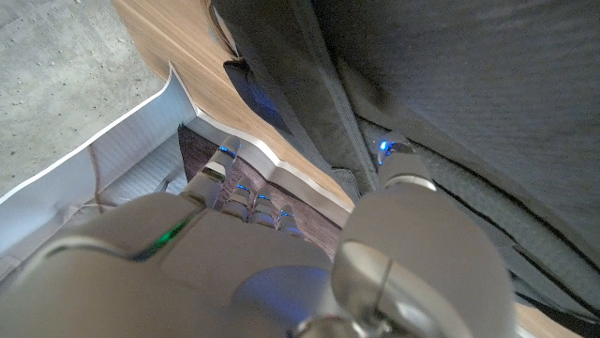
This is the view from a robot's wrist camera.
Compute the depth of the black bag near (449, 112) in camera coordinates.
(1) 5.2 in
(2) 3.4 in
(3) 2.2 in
1
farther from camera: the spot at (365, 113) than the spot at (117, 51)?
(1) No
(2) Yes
1
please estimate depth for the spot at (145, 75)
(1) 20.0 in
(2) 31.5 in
1
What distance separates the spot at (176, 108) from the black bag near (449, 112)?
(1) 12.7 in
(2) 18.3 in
2
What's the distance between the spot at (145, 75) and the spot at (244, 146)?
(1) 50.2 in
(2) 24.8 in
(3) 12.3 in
3
